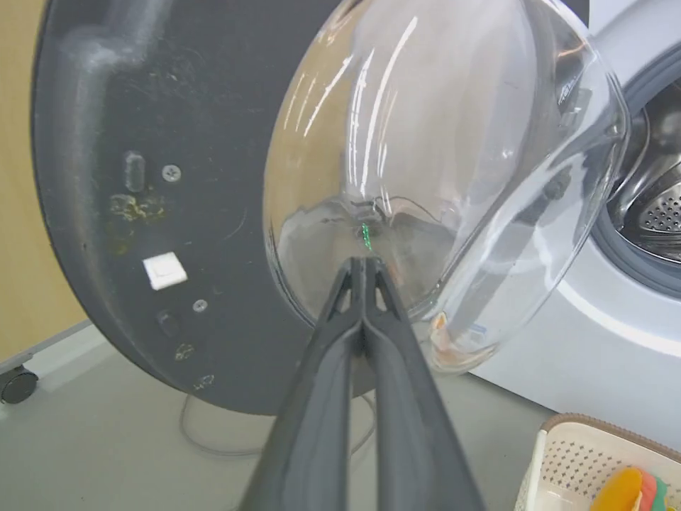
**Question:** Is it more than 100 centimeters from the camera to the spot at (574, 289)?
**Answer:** Nope

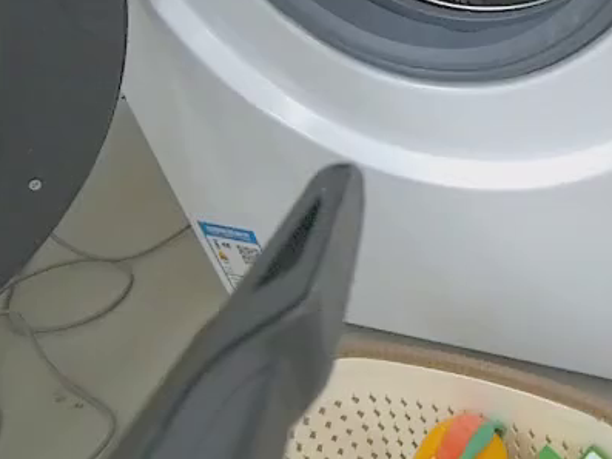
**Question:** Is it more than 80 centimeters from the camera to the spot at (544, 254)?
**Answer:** Nope

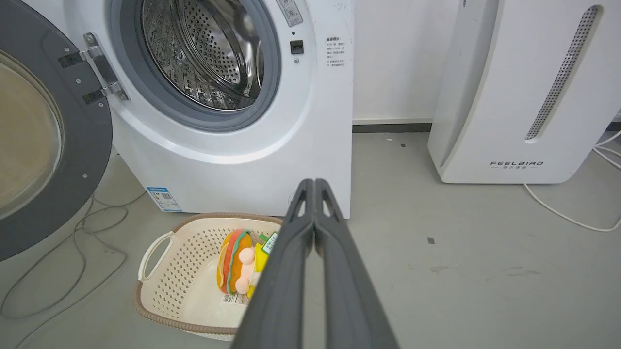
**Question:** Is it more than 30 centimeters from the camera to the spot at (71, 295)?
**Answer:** Yep

